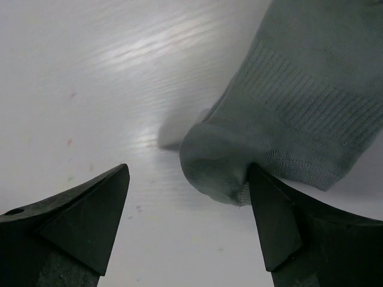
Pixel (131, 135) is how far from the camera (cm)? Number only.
16.9
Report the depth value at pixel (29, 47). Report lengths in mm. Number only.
164
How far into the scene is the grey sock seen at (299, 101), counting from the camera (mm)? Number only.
122
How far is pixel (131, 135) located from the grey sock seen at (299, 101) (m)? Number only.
0.112
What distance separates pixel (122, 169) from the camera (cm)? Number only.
13.8
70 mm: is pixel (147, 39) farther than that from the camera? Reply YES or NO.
YES.
